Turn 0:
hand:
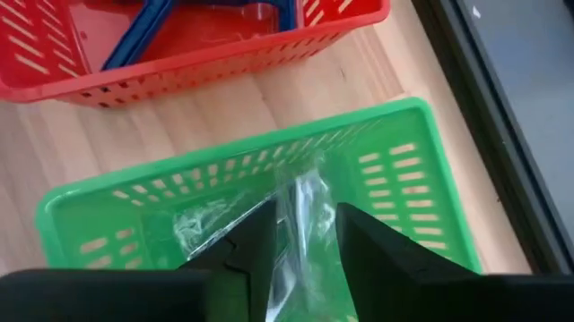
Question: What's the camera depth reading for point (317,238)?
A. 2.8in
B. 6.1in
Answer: B. 6.1in

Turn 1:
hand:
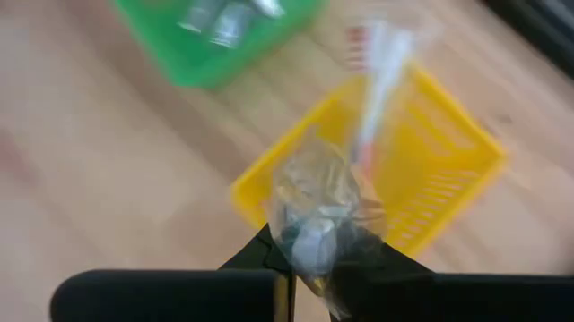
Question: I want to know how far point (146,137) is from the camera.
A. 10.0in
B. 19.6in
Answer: A. 10.0in

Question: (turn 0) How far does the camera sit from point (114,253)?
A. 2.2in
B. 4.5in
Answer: B. 4.5in

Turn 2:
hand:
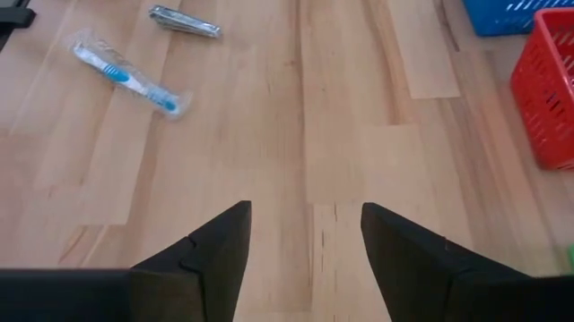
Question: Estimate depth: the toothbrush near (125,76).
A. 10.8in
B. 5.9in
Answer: A. 10.8in

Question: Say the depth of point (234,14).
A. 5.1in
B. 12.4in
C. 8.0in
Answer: B. 12.4in

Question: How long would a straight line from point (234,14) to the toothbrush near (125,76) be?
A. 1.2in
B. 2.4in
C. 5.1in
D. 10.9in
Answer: C. 5.1in

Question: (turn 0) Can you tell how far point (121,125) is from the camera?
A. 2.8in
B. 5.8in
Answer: B. 5.8in

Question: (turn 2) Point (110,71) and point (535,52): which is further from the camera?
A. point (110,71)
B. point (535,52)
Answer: A. point (110,71)

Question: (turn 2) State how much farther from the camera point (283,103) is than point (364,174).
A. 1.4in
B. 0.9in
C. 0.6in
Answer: A. 1.4in

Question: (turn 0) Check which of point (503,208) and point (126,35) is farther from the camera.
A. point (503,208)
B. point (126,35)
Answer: A. point (503,208)

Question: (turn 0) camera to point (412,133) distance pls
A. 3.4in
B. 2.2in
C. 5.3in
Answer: C. 5.3in

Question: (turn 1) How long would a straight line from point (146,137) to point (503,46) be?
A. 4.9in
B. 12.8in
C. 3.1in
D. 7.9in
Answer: B. 12.8in

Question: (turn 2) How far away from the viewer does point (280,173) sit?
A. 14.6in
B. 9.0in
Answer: B. 9.0in

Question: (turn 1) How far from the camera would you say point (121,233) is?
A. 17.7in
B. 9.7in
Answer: B. 9.7in

